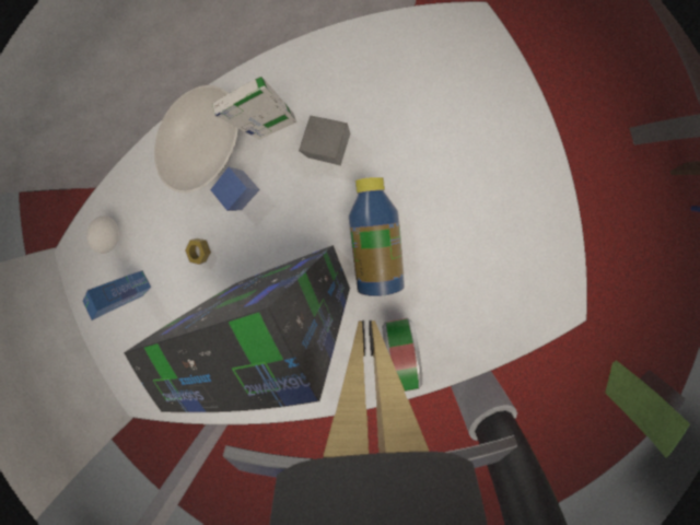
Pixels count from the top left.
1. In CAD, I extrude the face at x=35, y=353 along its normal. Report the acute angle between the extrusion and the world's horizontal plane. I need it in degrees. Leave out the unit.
0
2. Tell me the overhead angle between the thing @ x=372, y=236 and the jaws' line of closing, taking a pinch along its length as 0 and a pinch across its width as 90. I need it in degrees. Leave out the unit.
83
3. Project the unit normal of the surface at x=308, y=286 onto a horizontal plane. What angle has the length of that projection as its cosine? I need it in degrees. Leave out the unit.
0
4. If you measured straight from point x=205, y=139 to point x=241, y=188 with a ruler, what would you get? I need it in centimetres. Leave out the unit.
12
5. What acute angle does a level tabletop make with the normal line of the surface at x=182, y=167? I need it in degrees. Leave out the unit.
54
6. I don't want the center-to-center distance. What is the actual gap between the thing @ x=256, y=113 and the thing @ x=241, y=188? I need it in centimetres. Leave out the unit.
4
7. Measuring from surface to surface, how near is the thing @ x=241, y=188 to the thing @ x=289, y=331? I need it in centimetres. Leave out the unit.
8
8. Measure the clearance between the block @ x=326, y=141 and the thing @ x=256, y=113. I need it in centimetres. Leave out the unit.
3
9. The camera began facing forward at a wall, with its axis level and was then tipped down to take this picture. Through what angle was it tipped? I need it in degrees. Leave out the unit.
77
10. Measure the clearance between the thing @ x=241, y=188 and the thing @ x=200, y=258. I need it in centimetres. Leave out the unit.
7
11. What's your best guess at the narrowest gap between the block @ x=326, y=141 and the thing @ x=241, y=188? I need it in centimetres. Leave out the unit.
7
